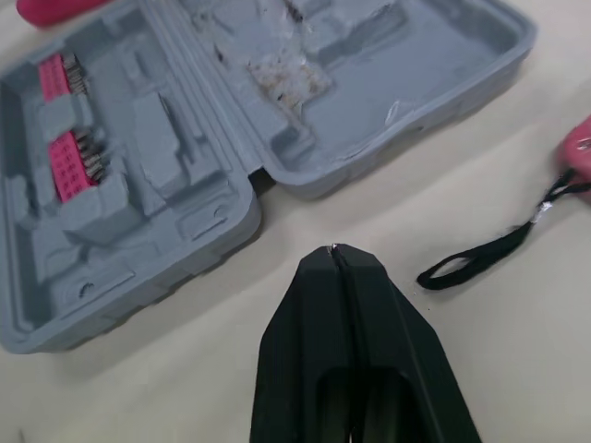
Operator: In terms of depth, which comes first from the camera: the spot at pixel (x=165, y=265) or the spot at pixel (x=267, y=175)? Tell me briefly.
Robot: The spot at pixel (x=165, y=265) is in front.
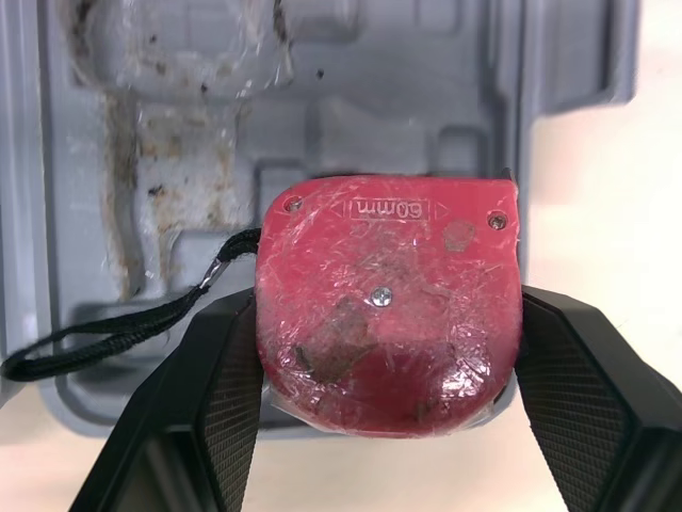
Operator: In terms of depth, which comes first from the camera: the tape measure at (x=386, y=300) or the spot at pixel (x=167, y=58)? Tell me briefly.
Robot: The tape measure at (x=386, y=300) is in front.
